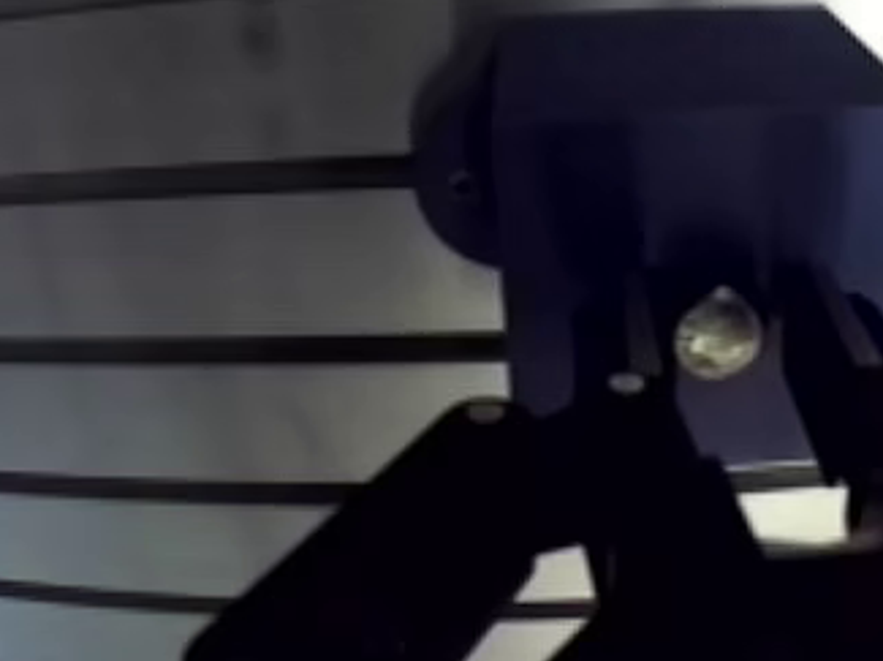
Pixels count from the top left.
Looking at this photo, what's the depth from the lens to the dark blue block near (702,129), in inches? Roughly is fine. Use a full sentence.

In camera coordinates, the dark blue block near (702,129) has a depth of 7 in.

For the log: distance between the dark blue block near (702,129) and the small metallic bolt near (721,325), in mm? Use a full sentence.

In the real scene, the dark blue block near (702,129) and the small metallic bolt near (721,325) are separated by 34 mm, point to point.

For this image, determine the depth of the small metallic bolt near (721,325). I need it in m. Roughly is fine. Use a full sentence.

The camera sees the small metallic bolt near (721,325) at a depth of 0.18 m.

